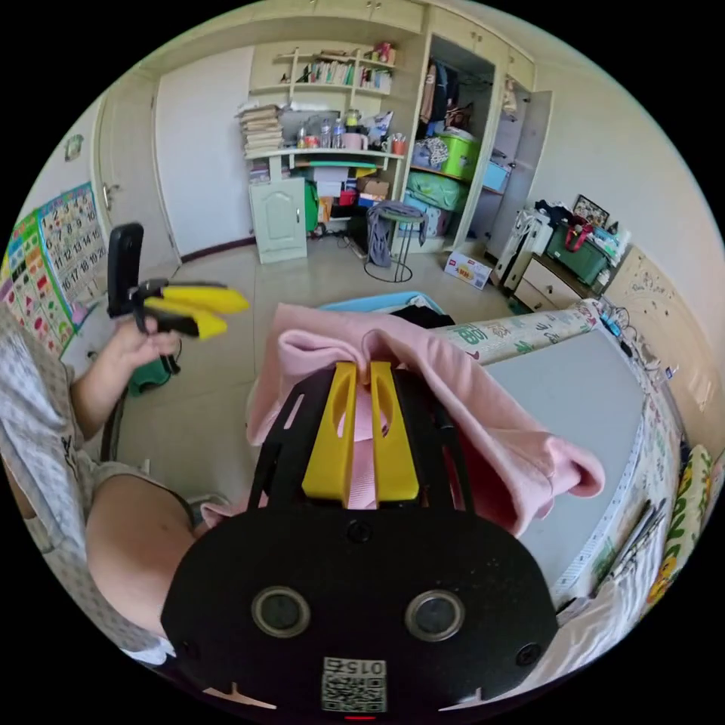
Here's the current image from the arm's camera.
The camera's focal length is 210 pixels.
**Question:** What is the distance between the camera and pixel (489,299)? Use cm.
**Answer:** Estimated at 177 centimeters.

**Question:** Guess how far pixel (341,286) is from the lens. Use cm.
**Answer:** Estimated at 164 centimeters.

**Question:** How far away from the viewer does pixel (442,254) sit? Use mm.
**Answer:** Approximately 2252 millimeters.

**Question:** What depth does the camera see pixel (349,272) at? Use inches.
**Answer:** Around 70 inches.

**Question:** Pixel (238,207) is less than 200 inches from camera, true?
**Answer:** Yes

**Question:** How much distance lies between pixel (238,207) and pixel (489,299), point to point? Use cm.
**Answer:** It comes to 284 centimeters.

